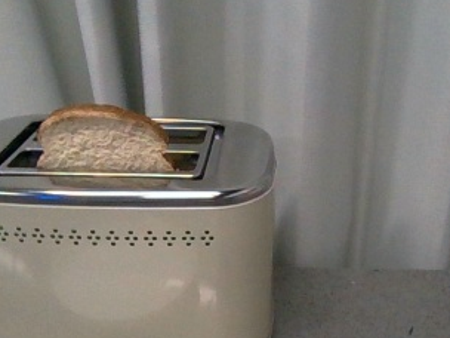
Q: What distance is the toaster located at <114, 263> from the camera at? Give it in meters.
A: approximately 0.427 m
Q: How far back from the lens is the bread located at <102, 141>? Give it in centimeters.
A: approximately 41.7 cm
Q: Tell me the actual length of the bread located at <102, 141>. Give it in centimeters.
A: approximately 9.3 cm
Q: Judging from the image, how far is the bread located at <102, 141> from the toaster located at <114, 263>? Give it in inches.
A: approximately 3.4 in
